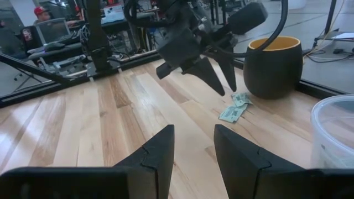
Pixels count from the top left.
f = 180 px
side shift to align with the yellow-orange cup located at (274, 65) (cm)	right by 15.8
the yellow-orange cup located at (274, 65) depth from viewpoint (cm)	31.0
